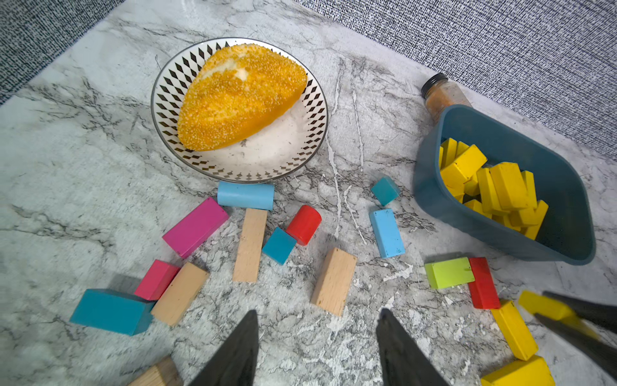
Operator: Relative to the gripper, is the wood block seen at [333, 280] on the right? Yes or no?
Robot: yes
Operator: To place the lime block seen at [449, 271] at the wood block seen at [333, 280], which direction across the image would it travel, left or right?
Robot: left
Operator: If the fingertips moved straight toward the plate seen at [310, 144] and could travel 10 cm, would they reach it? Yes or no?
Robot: no
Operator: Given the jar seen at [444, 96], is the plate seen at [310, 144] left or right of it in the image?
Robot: left
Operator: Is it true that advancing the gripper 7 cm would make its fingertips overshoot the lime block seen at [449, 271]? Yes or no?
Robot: no
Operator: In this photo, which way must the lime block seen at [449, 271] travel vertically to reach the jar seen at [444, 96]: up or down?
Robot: up
